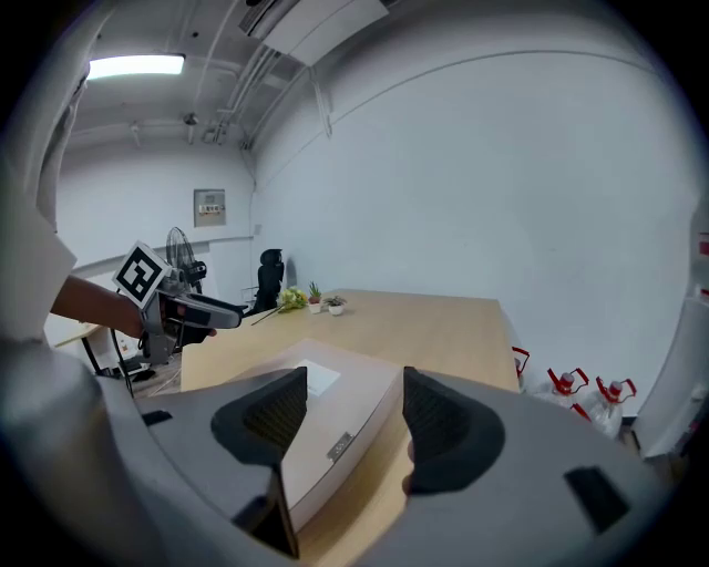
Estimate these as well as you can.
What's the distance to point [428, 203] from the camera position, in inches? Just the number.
31.2
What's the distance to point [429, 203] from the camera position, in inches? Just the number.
31.0
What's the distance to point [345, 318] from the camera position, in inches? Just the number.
25.7
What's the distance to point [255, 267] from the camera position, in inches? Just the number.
89.1
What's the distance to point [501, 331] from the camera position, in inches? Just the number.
15.3
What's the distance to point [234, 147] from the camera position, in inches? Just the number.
71.8
